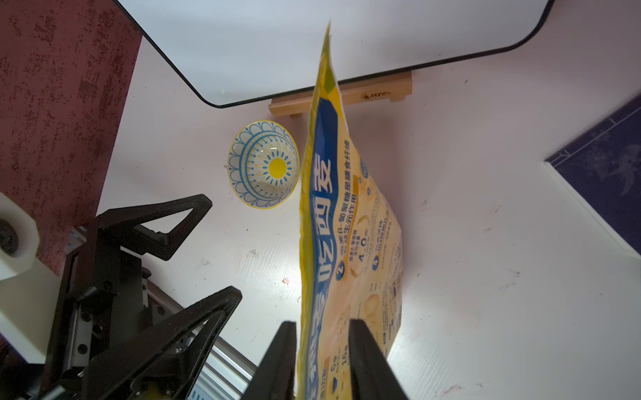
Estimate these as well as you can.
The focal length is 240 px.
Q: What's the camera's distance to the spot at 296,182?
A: 0.359 metres.
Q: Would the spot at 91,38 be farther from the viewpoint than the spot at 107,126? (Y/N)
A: N.
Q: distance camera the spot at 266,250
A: 0.410 metres.
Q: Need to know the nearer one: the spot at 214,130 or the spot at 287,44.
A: The spot at 287,44.
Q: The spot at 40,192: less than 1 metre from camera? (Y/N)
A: Y.
